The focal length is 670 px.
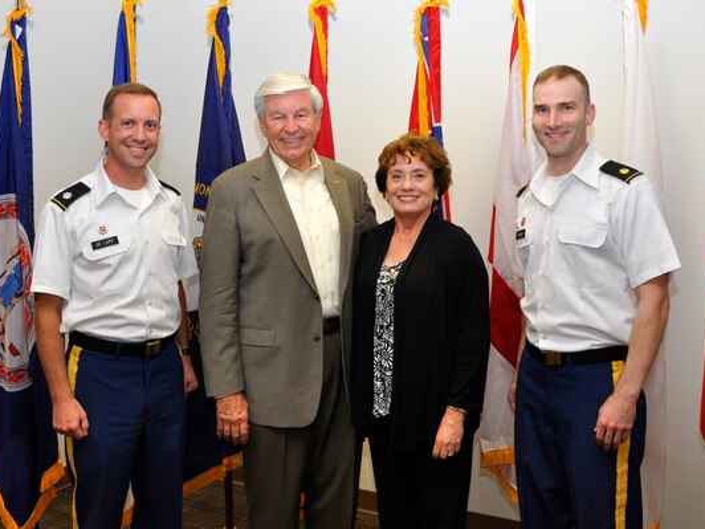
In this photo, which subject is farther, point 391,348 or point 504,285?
point 504,285

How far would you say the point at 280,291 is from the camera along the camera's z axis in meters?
2.07

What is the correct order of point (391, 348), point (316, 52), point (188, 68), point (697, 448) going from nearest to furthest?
point (391, 348)
point (697, 448)
point (316, 52)
point (188, 68)

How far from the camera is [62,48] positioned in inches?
131

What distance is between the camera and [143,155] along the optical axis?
2135 mm

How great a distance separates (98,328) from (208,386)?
15.1 inches

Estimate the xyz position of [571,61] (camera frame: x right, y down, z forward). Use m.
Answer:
(0.88, -0.81, 2.71)

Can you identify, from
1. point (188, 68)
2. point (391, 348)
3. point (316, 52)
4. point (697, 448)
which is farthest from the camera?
point (188, 68)

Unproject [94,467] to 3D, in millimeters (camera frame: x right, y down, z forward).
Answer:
(-773, 608, 1998)

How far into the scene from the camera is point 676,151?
8.30 feet

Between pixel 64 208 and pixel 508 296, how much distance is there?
64.1 inches

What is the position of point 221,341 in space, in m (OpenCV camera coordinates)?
(-0.40, 0.23, 2.04)

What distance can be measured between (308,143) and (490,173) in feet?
3.49

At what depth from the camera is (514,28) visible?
2721 millimetres

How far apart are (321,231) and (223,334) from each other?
45cm

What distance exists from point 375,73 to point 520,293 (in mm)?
1277

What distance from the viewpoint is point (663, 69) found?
254 centimetres

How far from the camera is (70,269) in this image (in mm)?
2050

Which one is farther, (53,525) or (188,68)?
(188,68)

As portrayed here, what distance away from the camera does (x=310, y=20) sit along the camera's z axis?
10.7 feet

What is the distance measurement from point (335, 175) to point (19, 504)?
173 centimetres

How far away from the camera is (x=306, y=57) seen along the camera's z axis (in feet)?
10.9

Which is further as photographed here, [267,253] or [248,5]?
[248,5]
